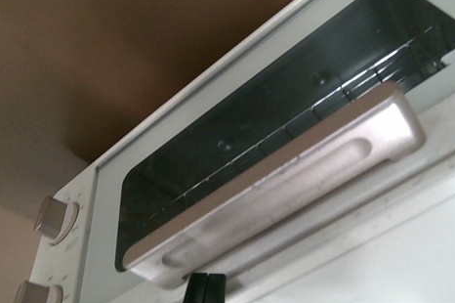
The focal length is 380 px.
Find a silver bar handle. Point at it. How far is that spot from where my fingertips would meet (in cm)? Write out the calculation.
Where the fingertips would meet: at (213, 288), depth ~ 15.5 cm
Silver bar handle: at (297, 182), depth ~ 14.4 cm
Forward = object depth - fingertip depth = 14.4 - 15.5 = -1.1 cm
Right of the fingertips ~ 3.3 cm
Down from the fingertips ~ -4.4 cm
Total distance = sqrt(forward**2 + right**2 + down**2) = sqrt((-1.1)**2 + 3.3**2 + (-4.4)**2) = 5.6 cm
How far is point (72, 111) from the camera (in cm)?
32.0
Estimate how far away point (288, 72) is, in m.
0.243
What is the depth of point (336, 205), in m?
0.147
